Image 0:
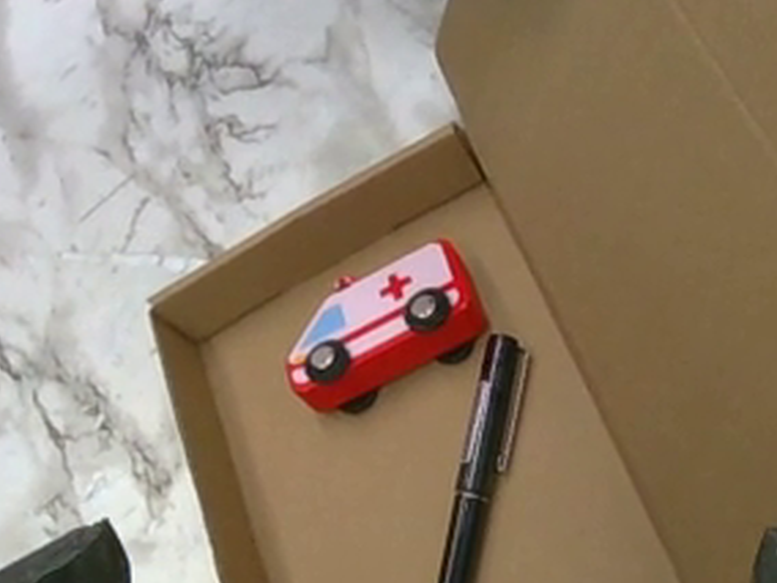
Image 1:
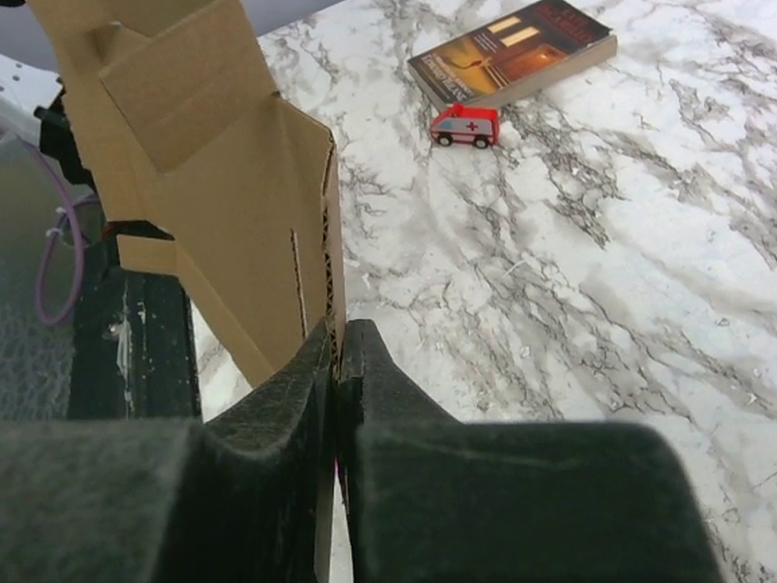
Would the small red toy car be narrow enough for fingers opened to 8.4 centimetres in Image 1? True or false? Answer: true
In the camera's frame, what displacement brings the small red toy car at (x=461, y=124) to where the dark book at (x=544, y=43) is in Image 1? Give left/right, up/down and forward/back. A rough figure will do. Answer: 10 centimetres to the right, 10 centimetres up and 5 centimetres forward
